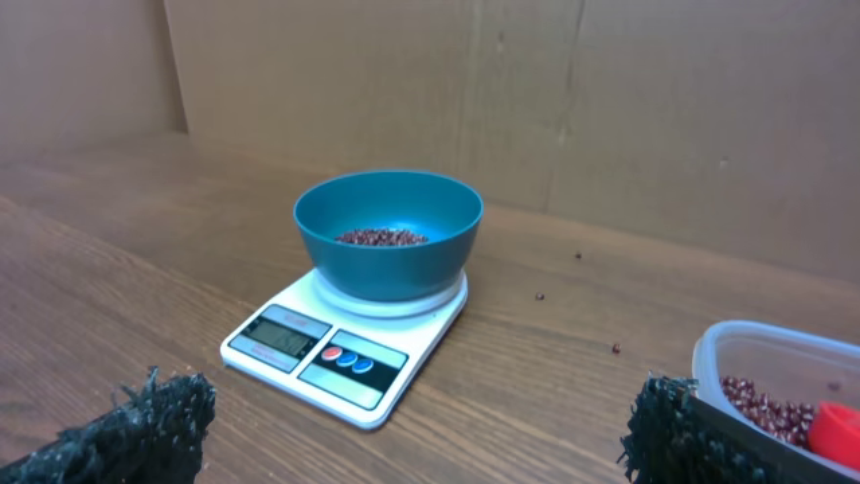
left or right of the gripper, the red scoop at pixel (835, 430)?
Right, no doubt.
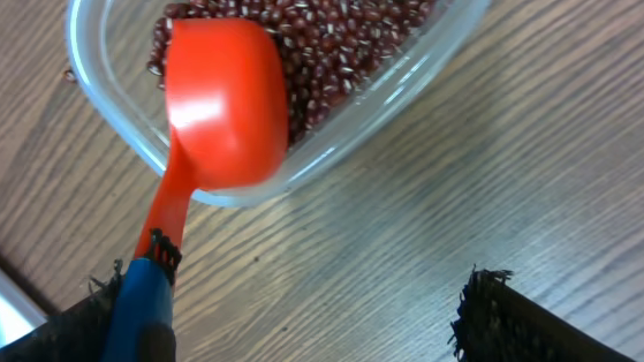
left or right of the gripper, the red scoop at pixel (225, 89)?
Left, no doubt.
